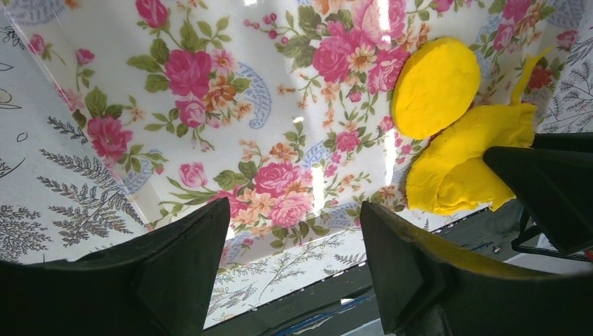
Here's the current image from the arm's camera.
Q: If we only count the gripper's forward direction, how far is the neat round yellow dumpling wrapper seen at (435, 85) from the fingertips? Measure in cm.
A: 8.1 centimetres
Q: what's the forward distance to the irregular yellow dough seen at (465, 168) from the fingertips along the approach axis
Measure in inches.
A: 2.6 inches
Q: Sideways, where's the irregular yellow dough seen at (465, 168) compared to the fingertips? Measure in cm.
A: 12.9 centimetres to the right
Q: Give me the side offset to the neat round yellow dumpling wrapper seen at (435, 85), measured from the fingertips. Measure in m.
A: 0.088 metres to the right
